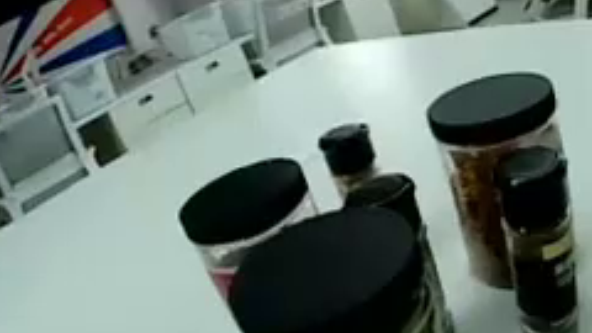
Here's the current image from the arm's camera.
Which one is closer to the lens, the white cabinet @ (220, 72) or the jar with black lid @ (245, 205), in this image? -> the jar with black lid
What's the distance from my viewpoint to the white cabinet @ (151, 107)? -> approx. 254.6 cm
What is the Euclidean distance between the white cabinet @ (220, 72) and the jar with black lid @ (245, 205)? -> approx. 248.6 cm
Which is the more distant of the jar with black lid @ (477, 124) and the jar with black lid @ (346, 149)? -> the jar with black lid @ (346, 149)
